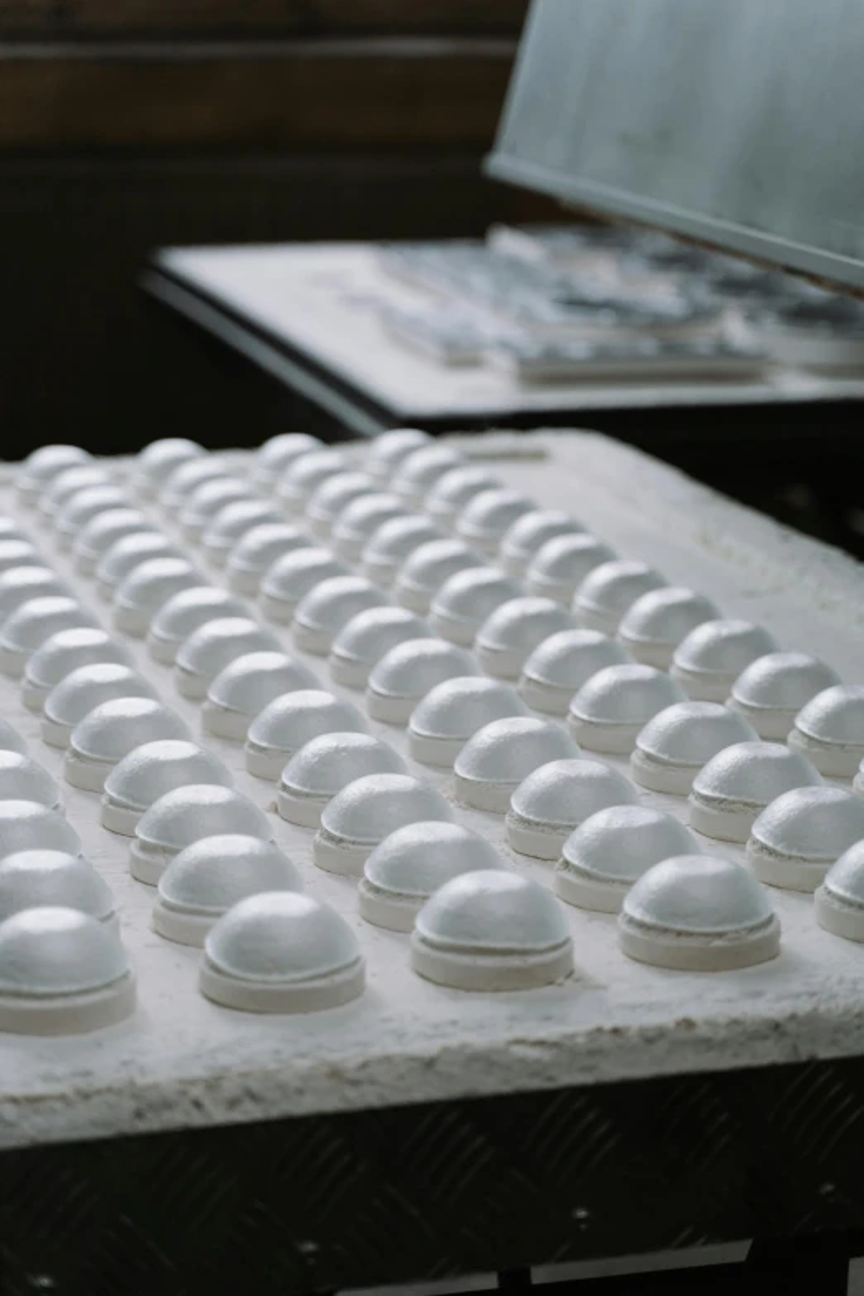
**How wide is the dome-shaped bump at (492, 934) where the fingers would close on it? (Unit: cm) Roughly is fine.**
About 4 cm

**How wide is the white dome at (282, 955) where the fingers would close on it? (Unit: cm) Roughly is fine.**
About 4 cm

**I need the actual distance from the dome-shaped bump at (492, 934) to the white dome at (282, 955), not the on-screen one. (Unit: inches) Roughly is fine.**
About 2 in

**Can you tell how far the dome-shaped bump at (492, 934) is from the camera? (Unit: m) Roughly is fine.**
About 0.78 m

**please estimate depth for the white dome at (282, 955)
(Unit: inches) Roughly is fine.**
About 30 in

